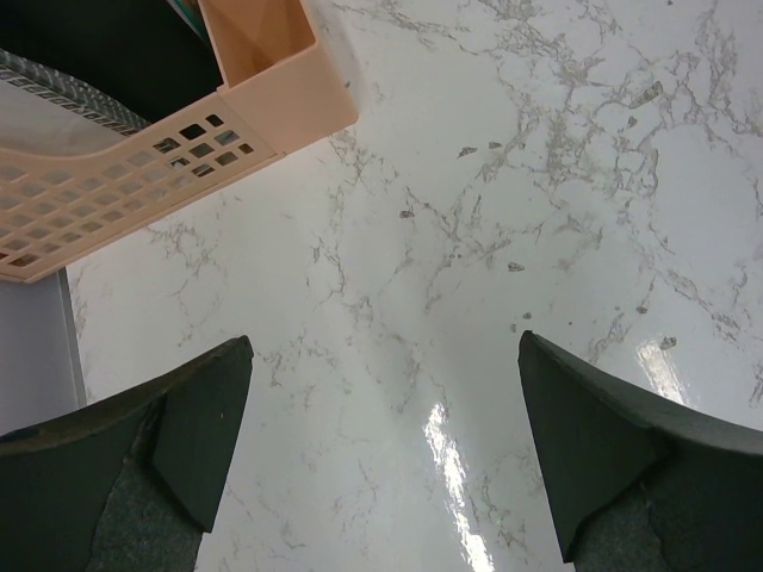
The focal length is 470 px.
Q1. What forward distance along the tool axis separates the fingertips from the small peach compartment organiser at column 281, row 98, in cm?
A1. 20.8

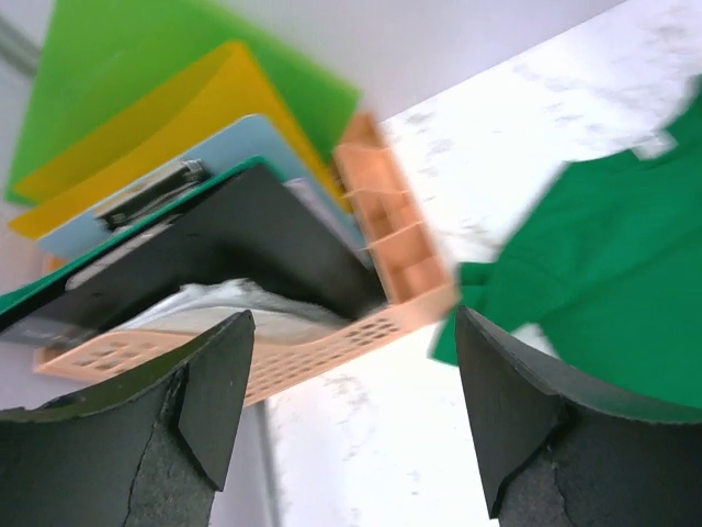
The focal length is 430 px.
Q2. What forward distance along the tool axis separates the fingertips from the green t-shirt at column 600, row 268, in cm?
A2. 20.9

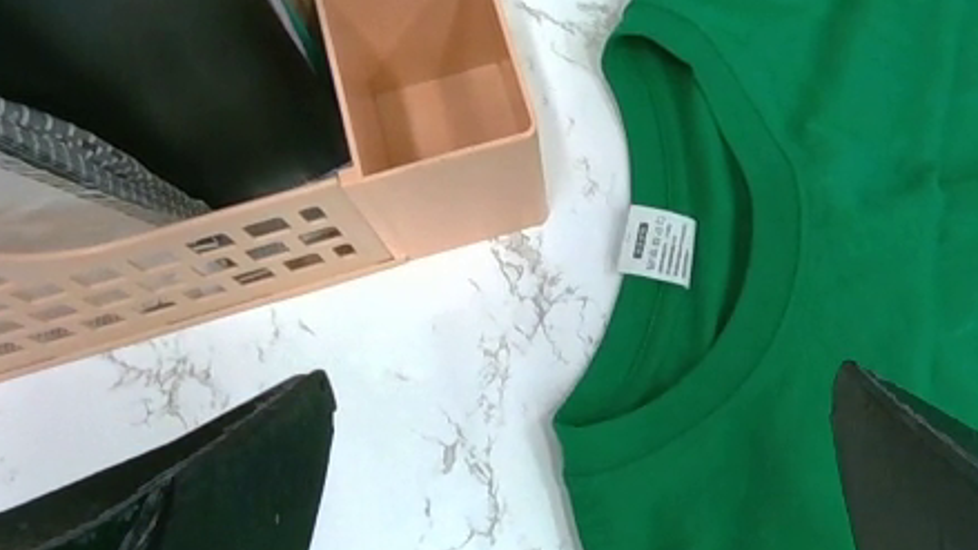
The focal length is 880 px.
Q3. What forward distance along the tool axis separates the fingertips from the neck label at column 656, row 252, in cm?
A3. 16.7

